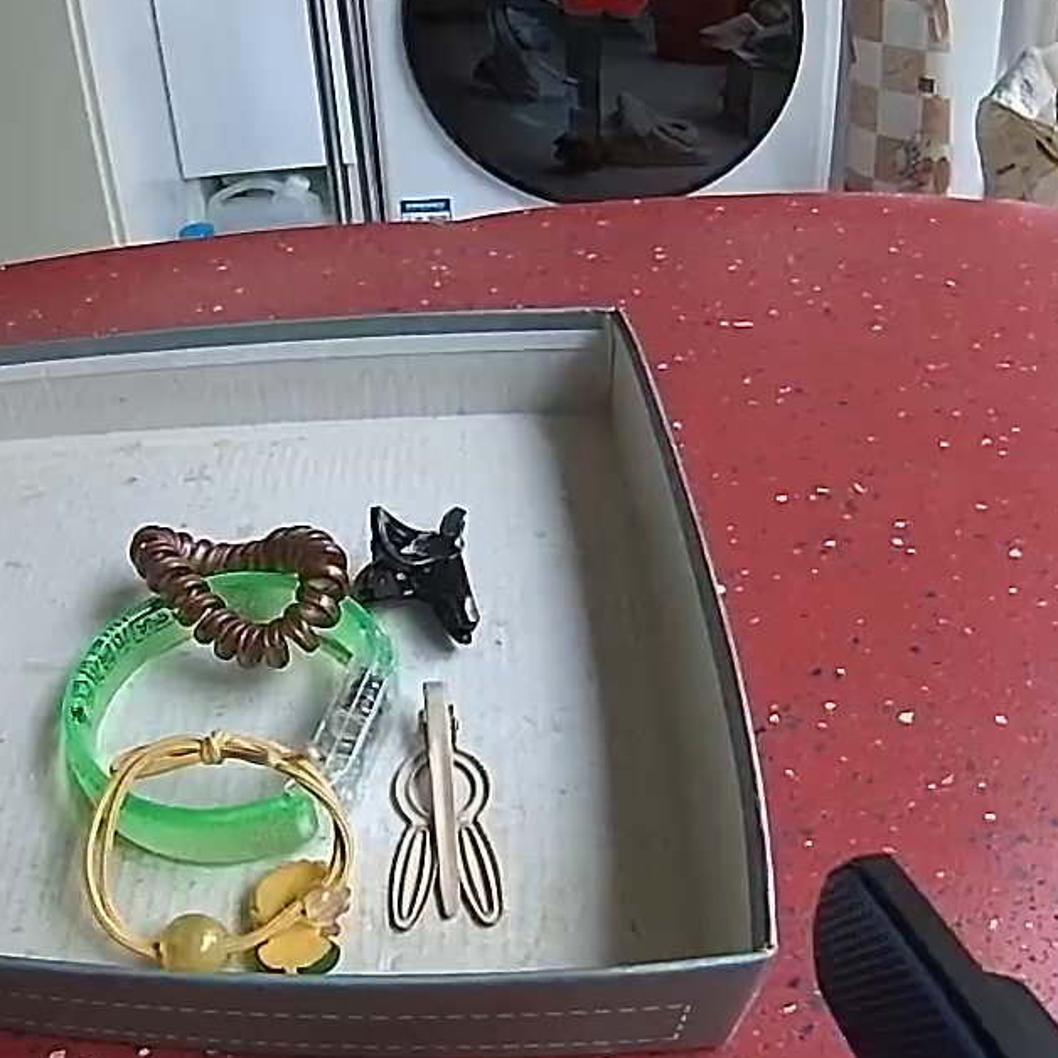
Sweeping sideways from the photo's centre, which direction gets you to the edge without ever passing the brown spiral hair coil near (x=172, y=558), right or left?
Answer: Right.
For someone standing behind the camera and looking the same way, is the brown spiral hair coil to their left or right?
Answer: Left.
